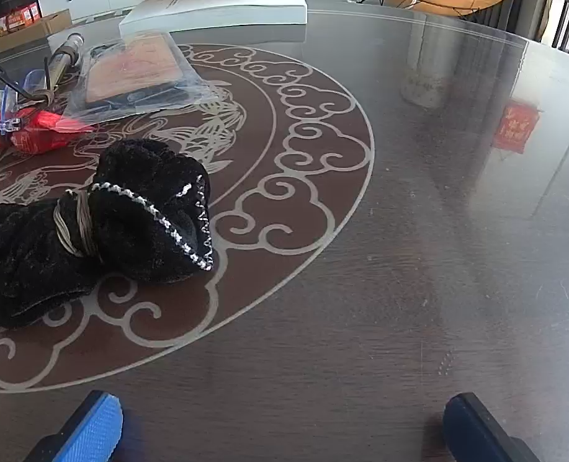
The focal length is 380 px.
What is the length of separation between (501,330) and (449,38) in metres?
0.382

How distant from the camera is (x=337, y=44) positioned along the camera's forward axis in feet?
1.067

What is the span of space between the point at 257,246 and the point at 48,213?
0.082 metres

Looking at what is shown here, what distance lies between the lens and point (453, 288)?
140 mm

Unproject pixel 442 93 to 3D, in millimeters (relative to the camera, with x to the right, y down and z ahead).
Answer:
(119, -108, 263)

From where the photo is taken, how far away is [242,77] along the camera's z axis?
0.265 metres

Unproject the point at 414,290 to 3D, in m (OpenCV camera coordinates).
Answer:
(0.050, 0.022, 0.139)

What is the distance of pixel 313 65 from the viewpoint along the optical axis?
28.4cm

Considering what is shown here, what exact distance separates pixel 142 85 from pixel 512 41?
1.634 ft

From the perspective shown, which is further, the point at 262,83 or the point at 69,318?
the point at 262,83

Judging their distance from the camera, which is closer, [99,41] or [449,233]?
[449,233]

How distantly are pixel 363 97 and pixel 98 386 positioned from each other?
22.9 cm

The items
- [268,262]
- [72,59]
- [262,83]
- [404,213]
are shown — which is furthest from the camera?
[72,59]

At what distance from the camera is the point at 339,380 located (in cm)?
11.4

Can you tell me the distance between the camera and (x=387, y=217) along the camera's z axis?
0.165m

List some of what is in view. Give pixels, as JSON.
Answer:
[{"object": "band", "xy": [82, 224]}, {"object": "round glass-topped table", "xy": [460, 231]}]

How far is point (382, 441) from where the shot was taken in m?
0.100

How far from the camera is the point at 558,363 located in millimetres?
115
